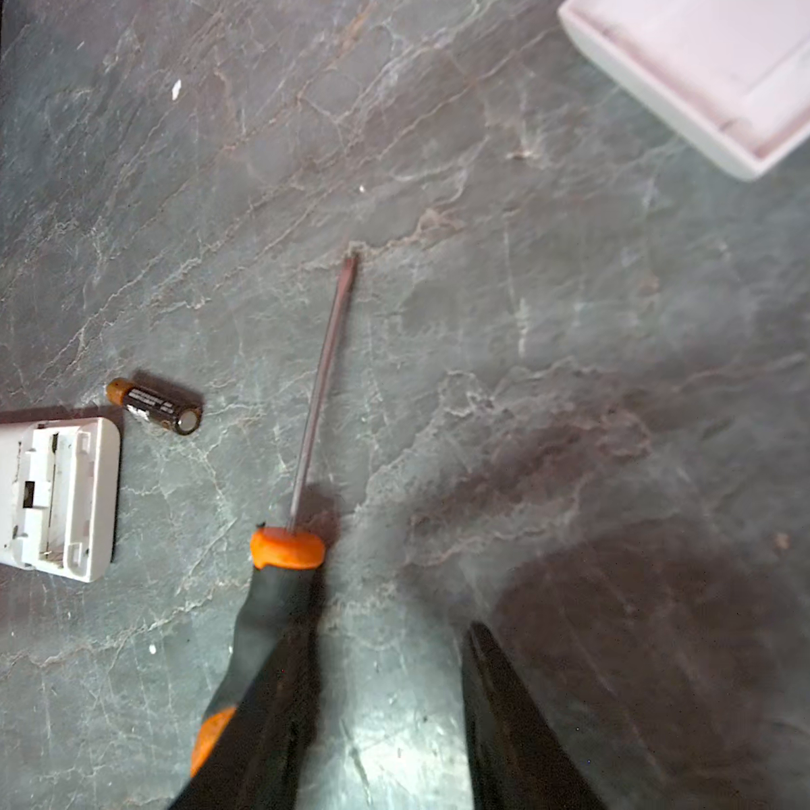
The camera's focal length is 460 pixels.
For the TCP to aim directly at the screwdriver @ (287, 552), the required in-plane correction is 2.1 centimeters left and 0.1 centimeters up.
The camera depth at the screwdriver @ (287, 552) is 11.7 centimeters.
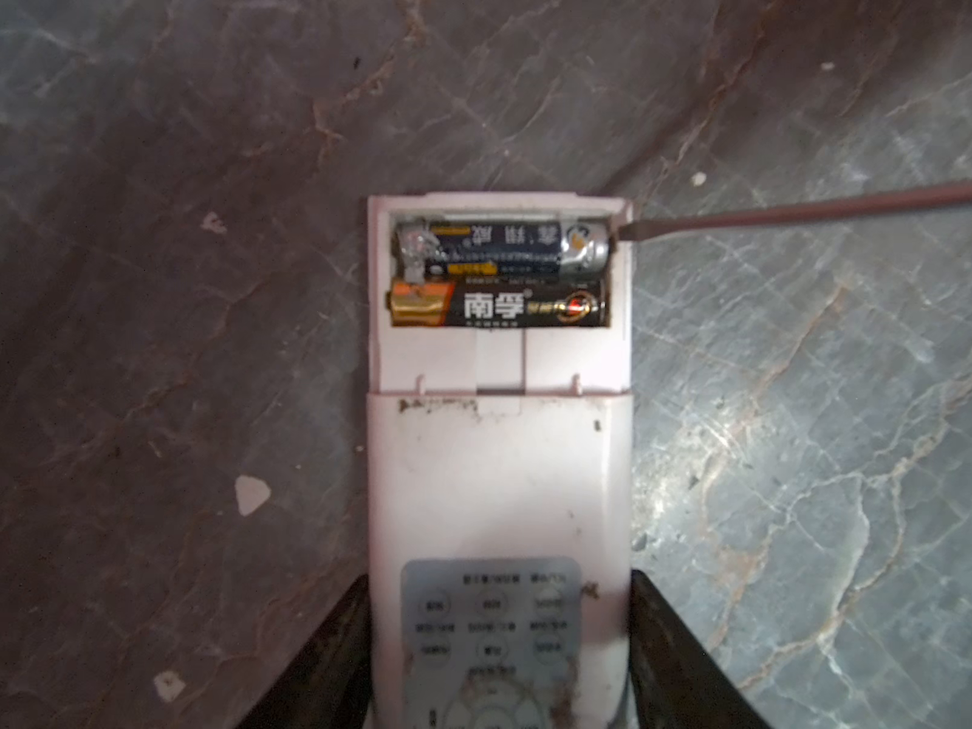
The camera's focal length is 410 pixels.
For the TCP to aim directly at the blue-and-silver battery @ (453, 249), the required in-plane correction is 0.8 centimeters left and 6.9 centimeters up.
The camera depth at the blue-and-silver battery @ (453, 249) is 8.3 centimeters.
